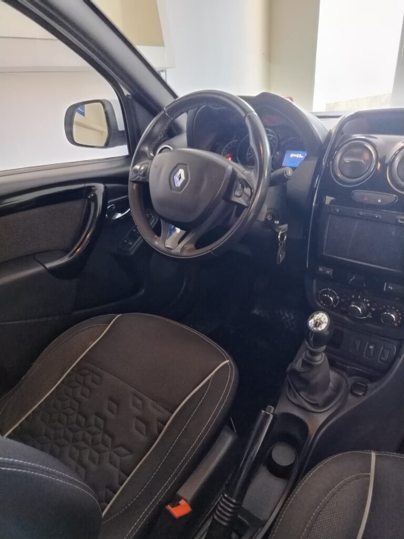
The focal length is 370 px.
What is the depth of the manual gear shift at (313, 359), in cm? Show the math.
Opposite edges: (311, 314), (333, 405)
True size: about 19.7 cm
Size in the image = sqrt((333 - 311)^2 + (405 - 314)^2) = 94 px
Depth = focal length * true size / size in the image = 370 * 19.7 / 94 = 77.5 cm
